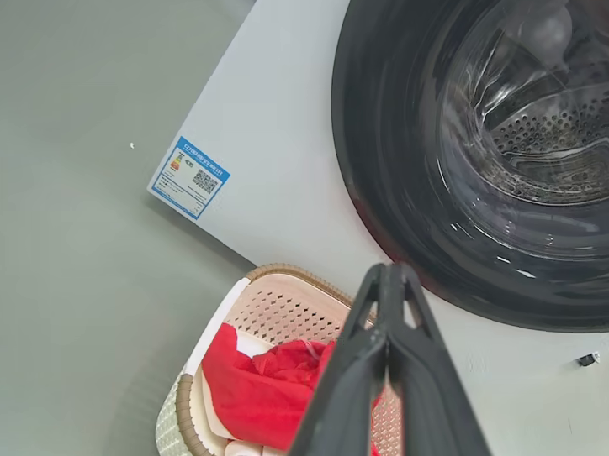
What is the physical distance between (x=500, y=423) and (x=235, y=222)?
2.320 feet

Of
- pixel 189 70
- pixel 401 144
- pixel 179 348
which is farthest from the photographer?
pixel 189 70

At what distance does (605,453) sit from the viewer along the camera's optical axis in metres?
0.98

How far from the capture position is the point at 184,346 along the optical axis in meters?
0.53

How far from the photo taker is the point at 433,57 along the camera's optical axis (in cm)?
36.1

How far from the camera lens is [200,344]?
0.41m

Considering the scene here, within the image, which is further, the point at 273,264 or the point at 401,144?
the point at 273,264

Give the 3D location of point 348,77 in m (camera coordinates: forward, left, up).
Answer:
(0.381, -0.041, 0.135)

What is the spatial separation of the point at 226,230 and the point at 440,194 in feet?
0.92

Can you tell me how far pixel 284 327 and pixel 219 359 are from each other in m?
0.08

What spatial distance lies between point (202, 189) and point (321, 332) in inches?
8.94

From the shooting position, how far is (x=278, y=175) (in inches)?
19.16

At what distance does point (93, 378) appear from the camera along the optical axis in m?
0.46

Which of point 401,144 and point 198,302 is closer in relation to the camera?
point 401,144

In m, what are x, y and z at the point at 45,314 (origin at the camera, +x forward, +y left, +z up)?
(0.471, 0.267, -0.092)

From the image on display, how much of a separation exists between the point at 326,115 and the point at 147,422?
375 mm

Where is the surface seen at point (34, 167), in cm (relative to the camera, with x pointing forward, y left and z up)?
(55.9, 32.0, 7.1)

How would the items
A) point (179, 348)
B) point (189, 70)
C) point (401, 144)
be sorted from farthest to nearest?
point (189, 70)
point (179, 348)
point (401, 144)

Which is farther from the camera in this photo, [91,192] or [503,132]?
[91,192]

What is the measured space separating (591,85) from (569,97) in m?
0.02

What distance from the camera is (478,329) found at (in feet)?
1.68

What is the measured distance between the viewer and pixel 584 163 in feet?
1.31

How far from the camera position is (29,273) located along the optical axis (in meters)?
0.49
